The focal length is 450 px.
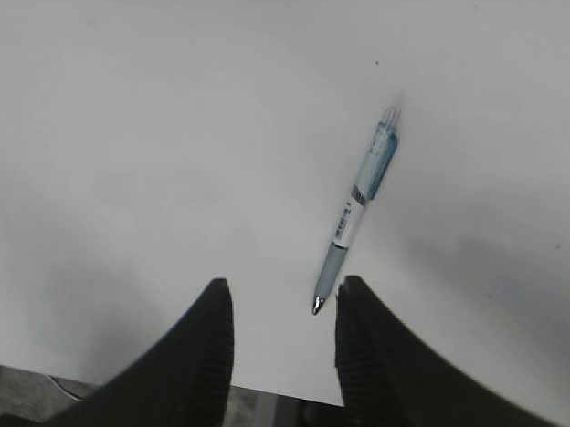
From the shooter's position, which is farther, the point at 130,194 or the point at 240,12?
the point at 130,194

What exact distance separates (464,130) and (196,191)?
18.3 cm

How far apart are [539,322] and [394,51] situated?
0.19 meters

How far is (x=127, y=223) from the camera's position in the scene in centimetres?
34.8

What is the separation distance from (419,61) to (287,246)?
14.8cm

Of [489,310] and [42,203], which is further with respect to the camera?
[42,203]

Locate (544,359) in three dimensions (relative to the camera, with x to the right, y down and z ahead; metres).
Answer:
(0.165, 0.093, 0.289)

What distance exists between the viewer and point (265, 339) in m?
0.34

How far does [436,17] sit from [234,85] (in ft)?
0.43

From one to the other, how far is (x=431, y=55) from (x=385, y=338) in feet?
0.72

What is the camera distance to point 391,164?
28.3cm

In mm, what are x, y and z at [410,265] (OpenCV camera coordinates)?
(82, 34, 296)

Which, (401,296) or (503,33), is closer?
(503,33)

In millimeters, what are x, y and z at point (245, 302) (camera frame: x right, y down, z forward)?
(-30, 66, 338)

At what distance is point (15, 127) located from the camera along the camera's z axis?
0.35 metres

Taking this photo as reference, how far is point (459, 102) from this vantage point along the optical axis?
10.35 inches

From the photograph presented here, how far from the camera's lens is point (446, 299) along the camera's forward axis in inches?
11.66

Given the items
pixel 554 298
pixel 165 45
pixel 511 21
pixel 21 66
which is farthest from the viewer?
pixel 21 66

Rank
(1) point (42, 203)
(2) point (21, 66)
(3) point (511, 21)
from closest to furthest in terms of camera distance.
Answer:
(3) point (511, 21)
(2) point (21, 66)
(1) point (42, 203)

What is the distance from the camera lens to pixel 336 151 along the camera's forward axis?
0.950 feet

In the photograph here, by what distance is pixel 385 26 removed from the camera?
10.38 inches

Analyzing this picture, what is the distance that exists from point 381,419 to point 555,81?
0.794ft

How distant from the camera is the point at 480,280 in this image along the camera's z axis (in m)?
0.29
